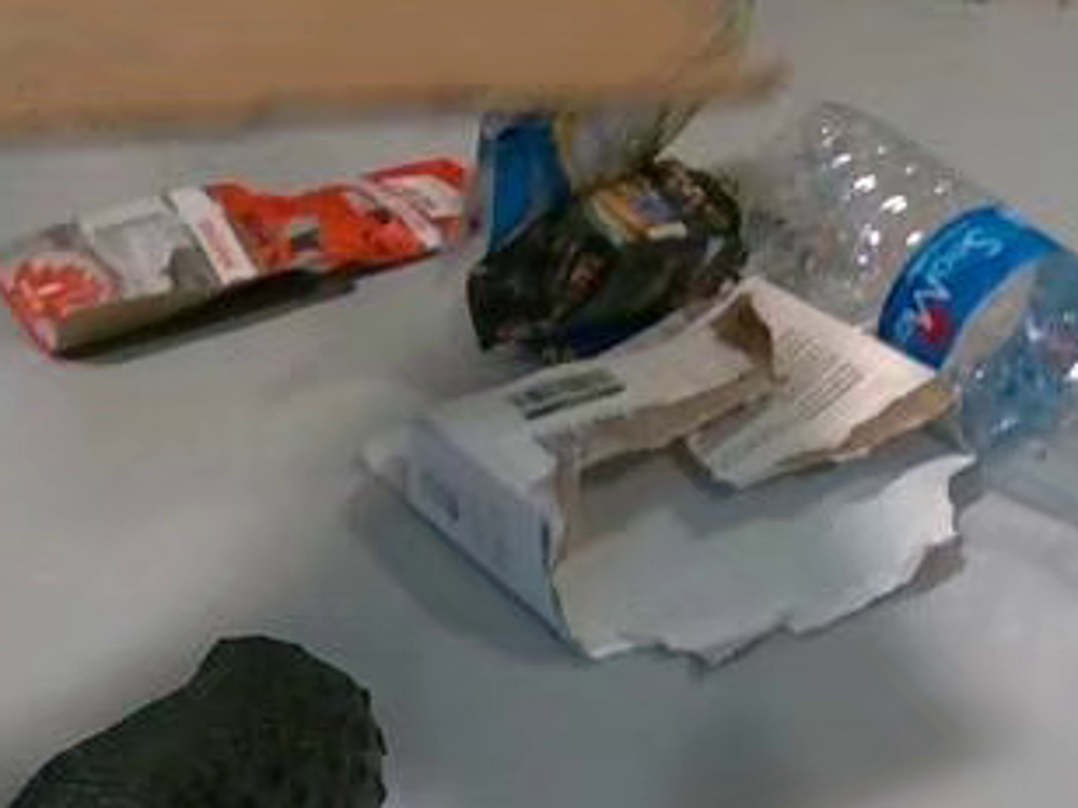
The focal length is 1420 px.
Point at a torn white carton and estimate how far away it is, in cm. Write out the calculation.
Location: (712, 484)
Opposite edges: (495, 573), (942, 389)
Size in the image = √((942 − 495)² + (573 − 389)²) = 483 px
Real size ≈ 10.5 cm
Distance from the camera = focal length × real size ÷ size in the image = 1420 × 10.5 ÷ 483 = 30.9 cm
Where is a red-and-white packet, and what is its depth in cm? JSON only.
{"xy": [103, 274], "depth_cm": 39.0}
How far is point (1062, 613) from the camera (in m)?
0.280
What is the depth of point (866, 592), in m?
0.285
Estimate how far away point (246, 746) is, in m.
0.081
